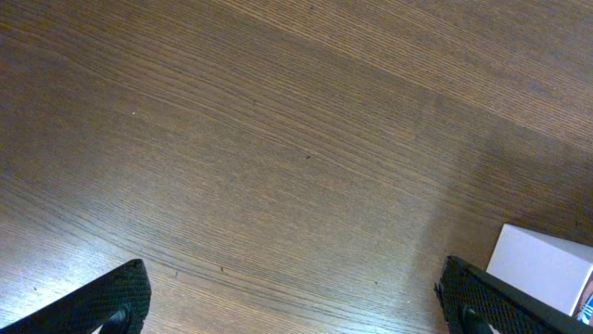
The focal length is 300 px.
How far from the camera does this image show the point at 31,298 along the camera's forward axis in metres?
0.320

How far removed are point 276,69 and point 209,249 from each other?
196 mm

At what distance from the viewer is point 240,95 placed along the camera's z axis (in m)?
0.297

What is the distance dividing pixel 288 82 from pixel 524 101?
0.239 meters

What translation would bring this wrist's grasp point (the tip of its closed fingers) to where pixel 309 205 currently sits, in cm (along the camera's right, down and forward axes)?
(1.3, 0.5, 21.6)

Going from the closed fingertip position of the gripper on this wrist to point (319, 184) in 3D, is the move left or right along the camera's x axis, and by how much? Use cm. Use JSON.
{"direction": "right", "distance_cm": 2.3}

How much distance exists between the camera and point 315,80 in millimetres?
296

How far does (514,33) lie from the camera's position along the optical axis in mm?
293

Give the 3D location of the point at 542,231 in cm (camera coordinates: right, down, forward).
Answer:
(26.1, 6.8, 31.7)

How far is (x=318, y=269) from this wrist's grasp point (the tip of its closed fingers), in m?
0.237

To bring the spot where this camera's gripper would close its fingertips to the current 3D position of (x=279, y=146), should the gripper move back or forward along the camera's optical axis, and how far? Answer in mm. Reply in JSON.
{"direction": "forward", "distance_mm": 208}

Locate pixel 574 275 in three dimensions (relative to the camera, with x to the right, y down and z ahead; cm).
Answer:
(21.3, 8.3, 23.0)

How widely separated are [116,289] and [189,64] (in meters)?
0.259

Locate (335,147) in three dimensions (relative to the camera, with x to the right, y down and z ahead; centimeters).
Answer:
(3.8, -2.1, 30.4)

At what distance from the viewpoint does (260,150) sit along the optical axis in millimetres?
304

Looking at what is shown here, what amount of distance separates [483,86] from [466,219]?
13.7cm

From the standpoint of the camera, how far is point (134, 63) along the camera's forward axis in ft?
0.957

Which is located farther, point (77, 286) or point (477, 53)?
point (77, 286)

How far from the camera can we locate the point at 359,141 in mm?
304

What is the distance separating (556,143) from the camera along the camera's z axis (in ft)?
1.005

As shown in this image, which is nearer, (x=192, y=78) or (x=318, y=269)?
(x=192, y=78)

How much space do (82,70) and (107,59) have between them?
27 mm

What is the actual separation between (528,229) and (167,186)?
15.02 inches

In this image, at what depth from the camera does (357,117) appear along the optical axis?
11.85 inches
